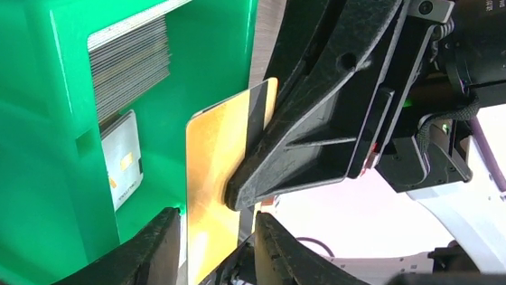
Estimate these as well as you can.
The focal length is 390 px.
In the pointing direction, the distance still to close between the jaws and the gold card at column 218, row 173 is 14 mm.
